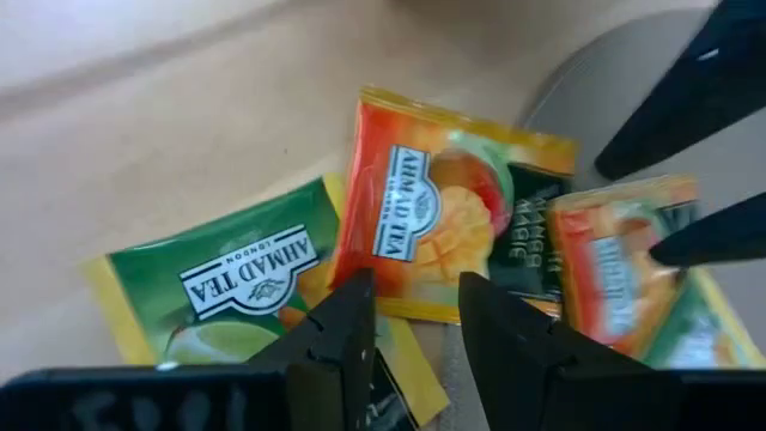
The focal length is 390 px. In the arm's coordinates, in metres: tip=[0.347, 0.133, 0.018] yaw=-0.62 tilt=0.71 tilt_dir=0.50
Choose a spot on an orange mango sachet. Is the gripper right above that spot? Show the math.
Orange mango sachet: at (449, 216)
Going straight down, the gripper lands at: (418, 287)
Error right in the picture ≈ 0.009 m
Error up in the picture ≈ 0.021 m
Picture right, in the arm's axes = (cos(yaw), sin(yaw)) = (cos(-0.62), sin(-0.62)) = (0.814, -0.581)
Picture up, in the arm's axes = (-sin(yaw), cos(yaw)) = (0.581, 0.814)
Move = error right × picture right + error up × picture up = 0.009 × (0.814, -0.581) + 0.021 × (0.581, 0.814) = (0.020, 0.012) m
New position = tip + move = (0.347, 0.133) + (0.020, 0.012) = (0.367, 0.145) m
Distance to move = √(0.020² + 0.012²) = 0.023 m
Lined up (within 0.02 m)? 0.023 ≥ 0.02, so no
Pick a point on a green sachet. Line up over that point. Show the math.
Green sachet: at (228, 281)
Going straight down, the gripper lands at: (418, 287)
Error right in the picture ≈ -0.051 m
Error up in the picture ≈ -0.001 m
Picture right, in the arm's axes = (cos(yaw), sin(yaw)) = (cos(-0.62), sin(-0.62)) = (0.814, -0.581)
Picture up, in the arm's axes = (-sin(yaw), cos(yaw)) = (0.581, 0.814)
Move = error right × picture right + error up × picture up = -0.051 × (0.814, -0.581) + (-0.001) × (0.581, 0.814) = (-0.042, 0.029) m
New position = tip + move = (0.347, 0.133) + (-0.042, 0.029) = (0.305, 0.162) m
Distance to move = √((-0.042)² + 0.029²) = 0.051 m
Already lined up (within 0.02 m)? 0.051 ≥ 0.02, so no
